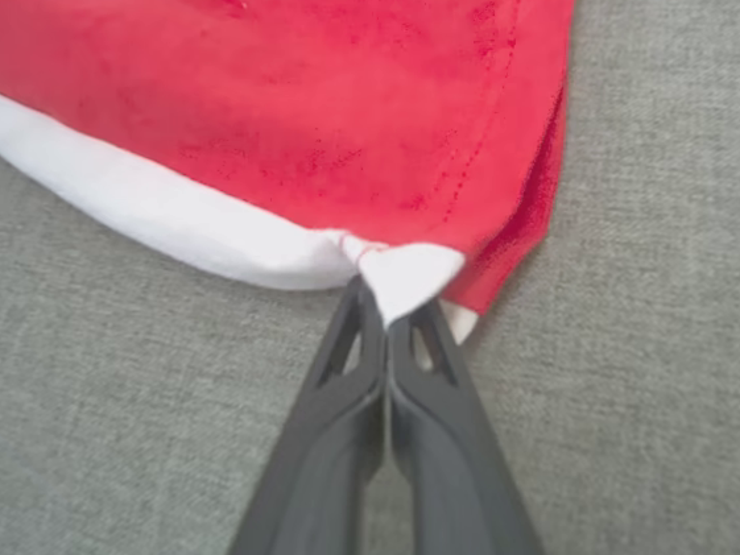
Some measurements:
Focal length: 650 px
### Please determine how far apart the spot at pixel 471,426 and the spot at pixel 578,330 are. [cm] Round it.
My estimate is 4 centimeters.

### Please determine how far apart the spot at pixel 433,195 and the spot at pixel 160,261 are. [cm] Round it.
My estimate is 6 centimeters.

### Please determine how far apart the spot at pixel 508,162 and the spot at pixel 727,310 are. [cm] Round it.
My estimate is 5 centimeters.

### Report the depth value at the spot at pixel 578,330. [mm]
About 108 millimeters from the camera.

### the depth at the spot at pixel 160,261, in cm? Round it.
That's 14 centimeters.

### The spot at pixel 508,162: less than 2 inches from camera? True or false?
false

